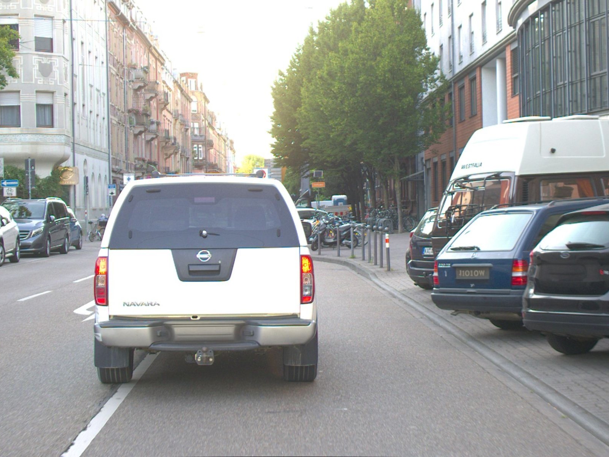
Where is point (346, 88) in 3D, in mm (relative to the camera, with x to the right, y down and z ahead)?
(1889, -6268, 58942)

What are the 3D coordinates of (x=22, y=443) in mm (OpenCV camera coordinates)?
(-1829, 1383, 8432)

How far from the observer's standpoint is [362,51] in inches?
2221

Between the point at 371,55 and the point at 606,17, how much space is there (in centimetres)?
2316

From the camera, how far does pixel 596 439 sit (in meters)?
8.70

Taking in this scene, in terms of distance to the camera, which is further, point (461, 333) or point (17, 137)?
point (17, 137)

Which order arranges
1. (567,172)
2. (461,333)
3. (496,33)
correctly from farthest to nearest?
(496,33)
(567,172)
(461,333)

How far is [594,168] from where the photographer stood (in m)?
17.2

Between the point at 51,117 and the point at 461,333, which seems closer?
the point at 461,333

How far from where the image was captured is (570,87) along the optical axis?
1436 inches

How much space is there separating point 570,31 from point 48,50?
33026 mm

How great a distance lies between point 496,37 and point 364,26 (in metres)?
6.08

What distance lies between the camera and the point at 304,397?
1036 cm

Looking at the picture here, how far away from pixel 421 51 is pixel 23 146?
19.6 meters

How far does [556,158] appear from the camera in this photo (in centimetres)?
1679

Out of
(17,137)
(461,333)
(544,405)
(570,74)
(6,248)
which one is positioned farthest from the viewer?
(17,137)

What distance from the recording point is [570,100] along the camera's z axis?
36487 mm

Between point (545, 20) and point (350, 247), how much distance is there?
29.8 ft

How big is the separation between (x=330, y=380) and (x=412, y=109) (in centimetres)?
4563

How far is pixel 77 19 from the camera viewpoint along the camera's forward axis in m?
65.3

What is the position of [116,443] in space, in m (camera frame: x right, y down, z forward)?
(-1.21, 1.37, 8.39)

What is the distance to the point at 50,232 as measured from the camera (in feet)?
132

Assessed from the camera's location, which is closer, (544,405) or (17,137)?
(544,405)
